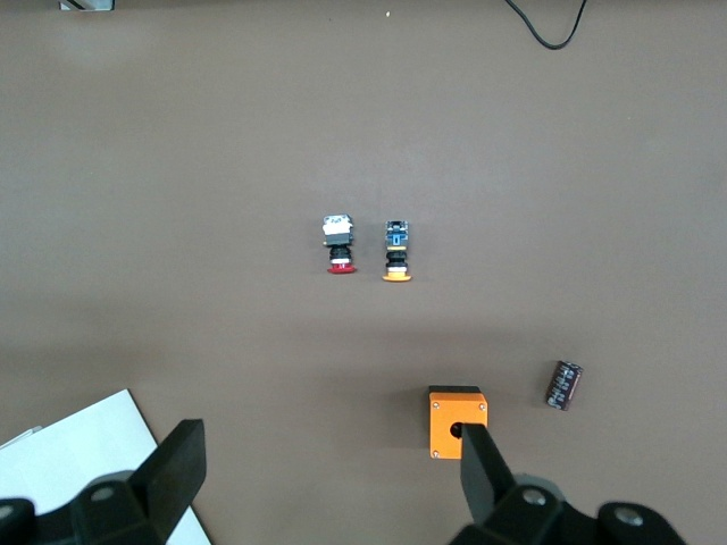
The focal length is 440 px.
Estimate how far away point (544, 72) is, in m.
0.583
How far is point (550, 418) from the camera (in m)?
0.616
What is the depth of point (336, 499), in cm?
65.5
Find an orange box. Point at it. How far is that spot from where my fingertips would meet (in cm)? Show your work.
Where the fingertips would meet: pixel (337, 434), depth: about 16.4 cm
Orange box: pixel (456, 405), depth: about 56.5 cm
Ahead = object depth - fingertip depth = 56.5 - 16.4 = 40.1 cm
Right of the fingertips: about 12.6 cm
Down from the fingertips: about 11.0 cm
Distance = sqrt(ahead^2 + right^2 + down^2) = sqrt(40.1^2 + 12.6^2 + 11.0^2) = 43.4 cm
